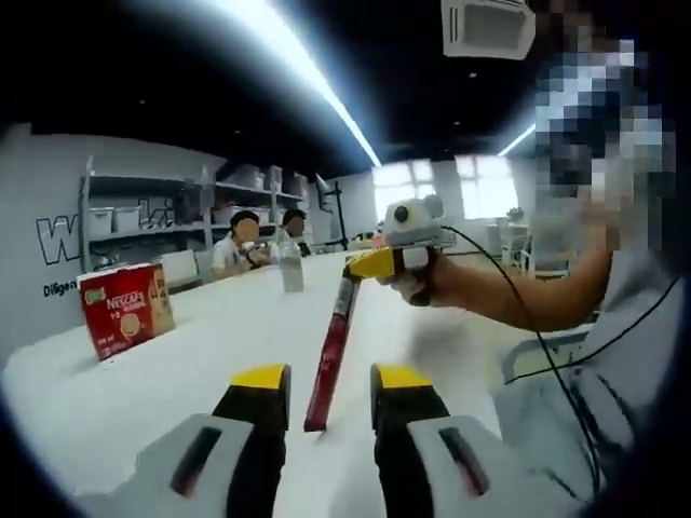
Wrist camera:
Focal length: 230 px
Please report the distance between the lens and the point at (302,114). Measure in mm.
It's about 2719 millimetres away.
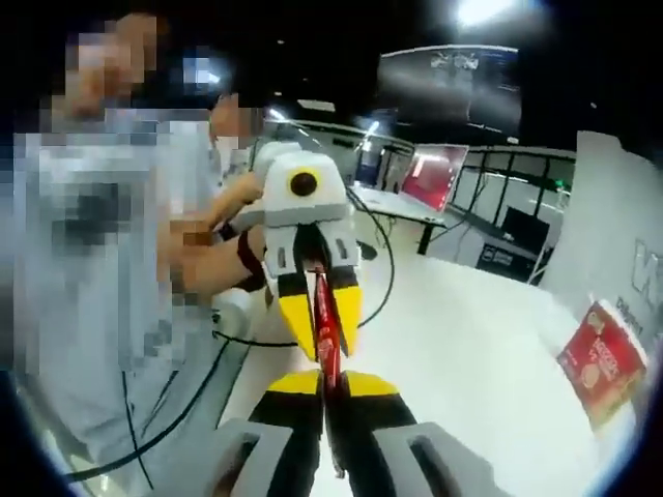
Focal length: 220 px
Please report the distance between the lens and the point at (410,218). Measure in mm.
It's about 570 millimetres away.
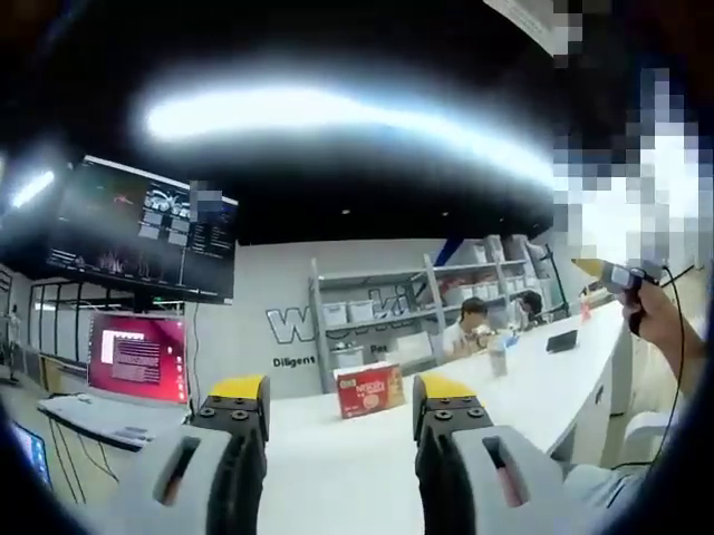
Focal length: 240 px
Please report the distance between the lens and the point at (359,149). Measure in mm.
It's about 2070 millimetres away.
